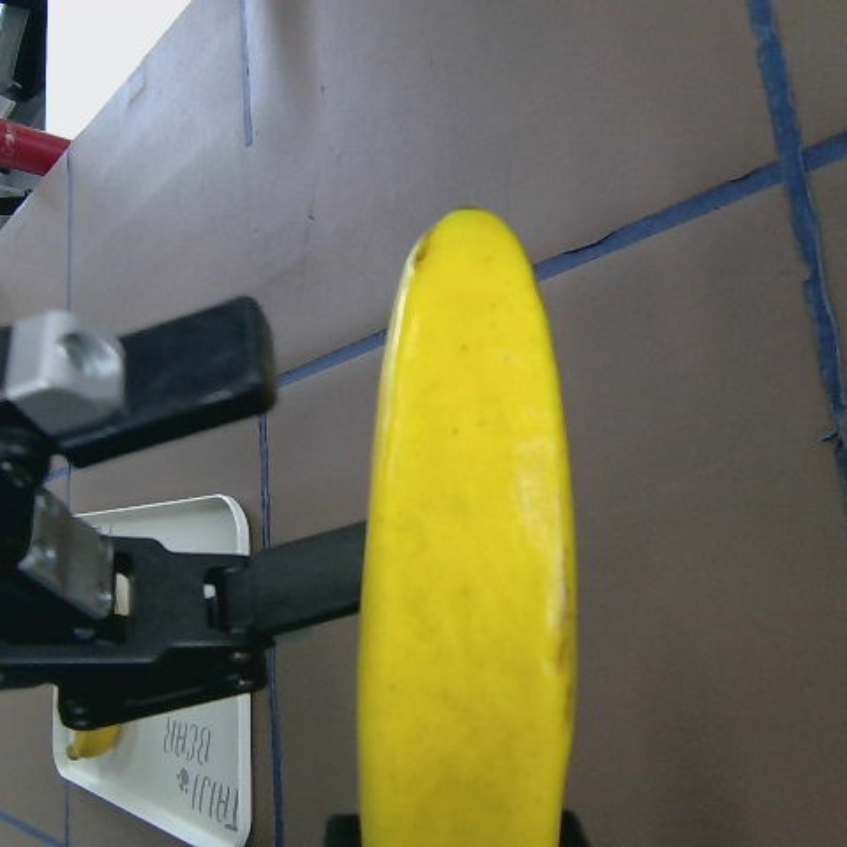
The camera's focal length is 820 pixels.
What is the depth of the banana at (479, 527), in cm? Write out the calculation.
Real size: about 3.2 cm
Opposite edges: (367, 527), (574, 527)
Apparent size = 574 - 367 = 207 px
Distance from the camera = focal length * real size / apparent size = 820 * 3.2 / 207 = 12.7 cm
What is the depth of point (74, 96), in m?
1.269
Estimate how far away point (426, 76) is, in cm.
50.7
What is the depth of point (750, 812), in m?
0.324
